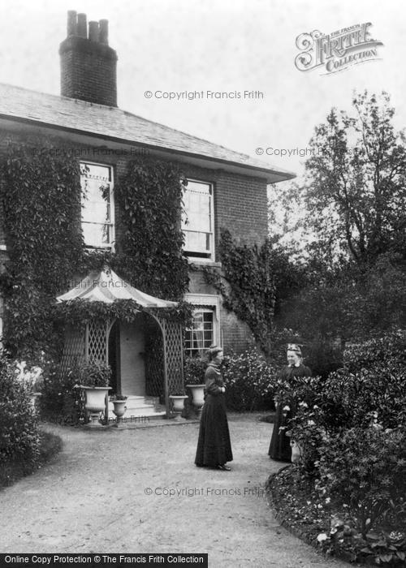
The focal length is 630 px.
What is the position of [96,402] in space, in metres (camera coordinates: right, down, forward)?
(-2.05, 2.29, 12.21)

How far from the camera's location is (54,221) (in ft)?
45.9

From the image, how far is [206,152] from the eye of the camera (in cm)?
1636

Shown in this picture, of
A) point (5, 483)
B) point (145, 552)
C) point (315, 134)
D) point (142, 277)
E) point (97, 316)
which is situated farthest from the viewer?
point (315, 134)

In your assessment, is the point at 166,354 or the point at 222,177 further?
the point at 222,177

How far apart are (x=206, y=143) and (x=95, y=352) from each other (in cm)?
776

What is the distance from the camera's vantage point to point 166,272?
15.6m

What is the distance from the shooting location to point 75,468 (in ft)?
28.5

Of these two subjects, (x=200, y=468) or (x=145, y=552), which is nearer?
(x=145, y=552)

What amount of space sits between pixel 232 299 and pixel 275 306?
19.6ft

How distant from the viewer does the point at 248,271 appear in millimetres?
17266

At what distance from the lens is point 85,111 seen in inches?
663

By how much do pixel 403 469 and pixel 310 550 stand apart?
3.45ft

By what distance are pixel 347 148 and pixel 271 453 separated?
20463 mm

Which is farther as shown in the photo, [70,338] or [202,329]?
[202,329]

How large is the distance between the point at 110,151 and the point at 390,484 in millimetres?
11555

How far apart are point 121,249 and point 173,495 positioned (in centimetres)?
867

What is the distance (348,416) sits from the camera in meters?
7.07

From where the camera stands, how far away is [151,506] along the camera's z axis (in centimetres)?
678

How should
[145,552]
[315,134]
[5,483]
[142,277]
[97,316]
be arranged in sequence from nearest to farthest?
[145,552] < [5,483] < [97,316] < [142,277] < [315,134]

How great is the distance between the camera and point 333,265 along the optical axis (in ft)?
89.9

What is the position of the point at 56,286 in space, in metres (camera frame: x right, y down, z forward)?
(-3.21, 0.06, 13.88)

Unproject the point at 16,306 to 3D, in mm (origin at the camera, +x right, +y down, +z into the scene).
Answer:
(-3866, 463, 13164)
